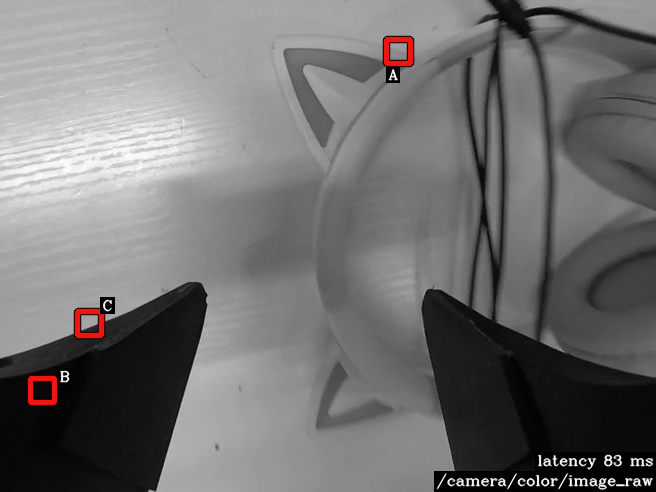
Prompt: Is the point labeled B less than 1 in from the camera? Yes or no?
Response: no

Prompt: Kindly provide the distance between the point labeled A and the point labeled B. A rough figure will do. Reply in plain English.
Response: About 7 in apart.

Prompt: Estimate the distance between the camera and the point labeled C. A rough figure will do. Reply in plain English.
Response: It's about 7 in away.

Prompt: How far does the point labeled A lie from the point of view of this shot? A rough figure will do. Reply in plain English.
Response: About 7 in.

